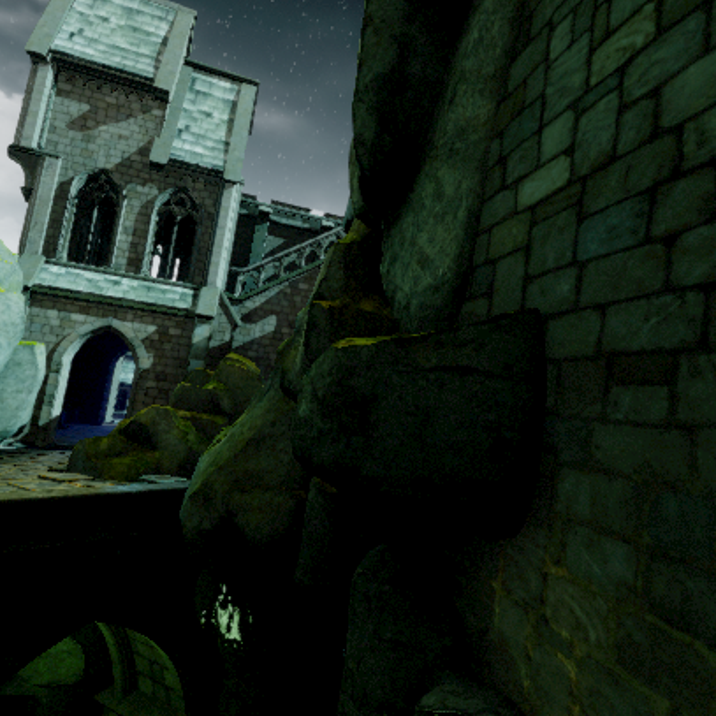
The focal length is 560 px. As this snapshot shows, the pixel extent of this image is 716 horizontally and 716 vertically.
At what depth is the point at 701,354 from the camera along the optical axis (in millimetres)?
3390

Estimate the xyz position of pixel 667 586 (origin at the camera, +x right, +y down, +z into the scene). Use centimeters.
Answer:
(200, 147, 343)

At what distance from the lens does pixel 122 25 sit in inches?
1074

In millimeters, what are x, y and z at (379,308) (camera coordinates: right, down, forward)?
(494, -1020, 11578)

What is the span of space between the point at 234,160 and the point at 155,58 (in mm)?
5664

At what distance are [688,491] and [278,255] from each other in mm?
25979

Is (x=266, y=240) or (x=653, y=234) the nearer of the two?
(x=653, y=234)

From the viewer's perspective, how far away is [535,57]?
248 inches

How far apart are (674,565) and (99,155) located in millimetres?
27937

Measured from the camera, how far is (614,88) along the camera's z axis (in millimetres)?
4690

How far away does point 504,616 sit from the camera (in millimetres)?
5291

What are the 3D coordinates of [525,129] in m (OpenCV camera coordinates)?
(1.98, -2.69, 6.30)

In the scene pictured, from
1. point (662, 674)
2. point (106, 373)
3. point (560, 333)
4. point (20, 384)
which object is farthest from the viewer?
point (106, 373)

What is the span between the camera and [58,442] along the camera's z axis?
25.4 metres

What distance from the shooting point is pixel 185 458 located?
19714 mm

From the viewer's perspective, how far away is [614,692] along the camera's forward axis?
376 cm

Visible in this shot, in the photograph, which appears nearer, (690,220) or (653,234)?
(690,220)

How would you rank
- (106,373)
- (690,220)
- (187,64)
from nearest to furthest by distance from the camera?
(690,220), (187,64), (106,373)

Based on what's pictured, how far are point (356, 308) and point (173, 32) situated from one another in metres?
23.6

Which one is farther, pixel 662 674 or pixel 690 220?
pixel 690 220

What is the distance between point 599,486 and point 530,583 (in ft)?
4.24

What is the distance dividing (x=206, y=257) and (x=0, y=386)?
9.33 meters

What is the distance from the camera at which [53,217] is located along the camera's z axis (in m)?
25.5
